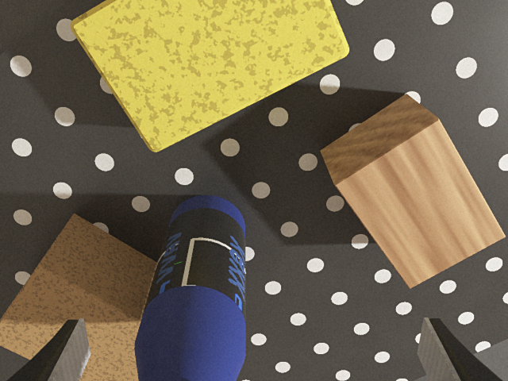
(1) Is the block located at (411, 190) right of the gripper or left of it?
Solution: right
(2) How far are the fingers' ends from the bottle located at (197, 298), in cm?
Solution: 4.2 centimetres
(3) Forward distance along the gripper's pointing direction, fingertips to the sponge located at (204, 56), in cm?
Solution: 8.5 centimetres
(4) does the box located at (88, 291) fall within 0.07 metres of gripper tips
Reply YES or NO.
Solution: NO
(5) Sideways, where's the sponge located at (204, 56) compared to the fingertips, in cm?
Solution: left 2.0 centimetres
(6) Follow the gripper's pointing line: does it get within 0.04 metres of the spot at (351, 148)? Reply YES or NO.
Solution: NO
